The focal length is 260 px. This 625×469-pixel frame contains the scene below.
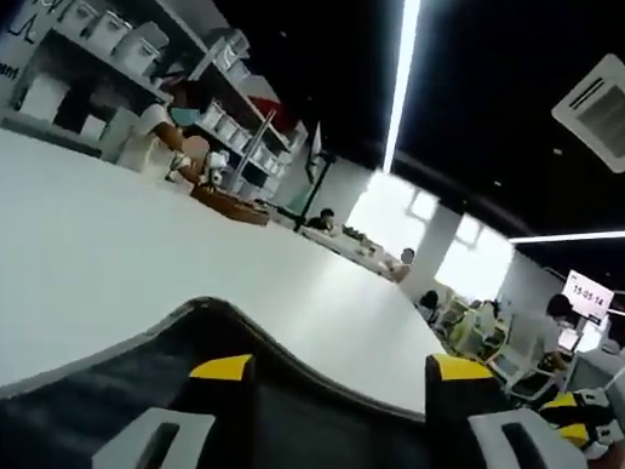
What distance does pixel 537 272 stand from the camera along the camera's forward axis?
165.23 inches

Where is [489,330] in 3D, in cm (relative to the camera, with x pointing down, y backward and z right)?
(139.1, -288.7, 256.2)

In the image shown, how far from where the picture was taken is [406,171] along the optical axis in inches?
182.59

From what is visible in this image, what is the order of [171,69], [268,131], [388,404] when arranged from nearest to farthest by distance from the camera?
[388,404]
[171,69]
[268,131]

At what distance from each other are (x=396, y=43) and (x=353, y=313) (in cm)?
251.4

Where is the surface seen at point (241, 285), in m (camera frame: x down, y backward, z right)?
(0.072, -0.356, -0.103)

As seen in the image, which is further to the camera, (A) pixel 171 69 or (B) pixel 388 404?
(A) pixel 171 69

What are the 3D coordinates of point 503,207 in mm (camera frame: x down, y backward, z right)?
(-533, -3716, 3452)

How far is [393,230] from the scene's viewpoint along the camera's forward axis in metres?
4.789

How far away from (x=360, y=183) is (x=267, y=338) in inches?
197.87

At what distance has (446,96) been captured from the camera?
7.308 feet

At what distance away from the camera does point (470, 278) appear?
177.52 inches

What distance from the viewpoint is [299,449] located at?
0.114 meters

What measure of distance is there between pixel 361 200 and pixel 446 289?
248.2 cm

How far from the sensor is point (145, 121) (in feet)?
3.375

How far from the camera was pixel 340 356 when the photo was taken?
276 mm

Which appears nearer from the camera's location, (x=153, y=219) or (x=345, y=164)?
(x=153, y=219)

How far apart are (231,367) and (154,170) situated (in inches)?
58.26

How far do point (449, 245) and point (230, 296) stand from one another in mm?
5213

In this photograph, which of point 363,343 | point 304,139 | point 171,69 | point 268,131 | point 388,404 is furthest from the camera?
point 304,139

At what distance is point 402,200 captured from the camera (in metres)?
4.834

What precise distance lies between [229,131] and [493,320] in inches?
174.17

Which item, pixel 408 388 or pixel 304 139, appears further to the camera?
pixel 304 139
